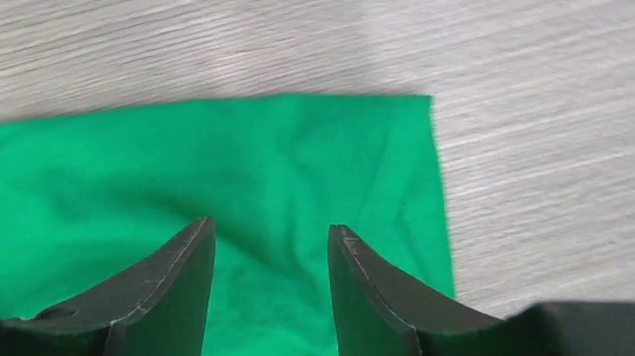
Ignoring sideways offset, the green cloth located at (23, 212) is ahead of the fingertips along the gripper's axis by 5 centimeters.
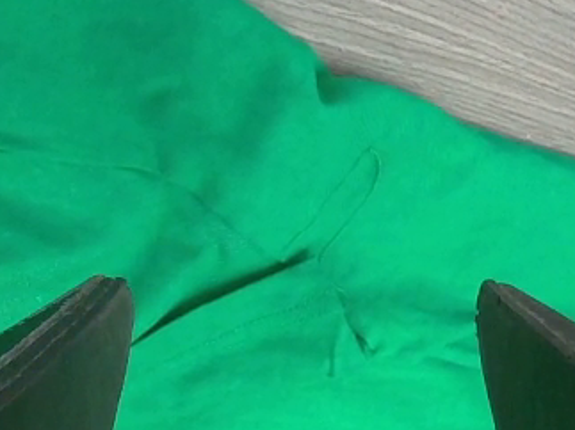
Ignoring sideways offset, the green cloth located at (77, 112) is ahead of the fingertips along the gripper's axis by 9 centimeters.
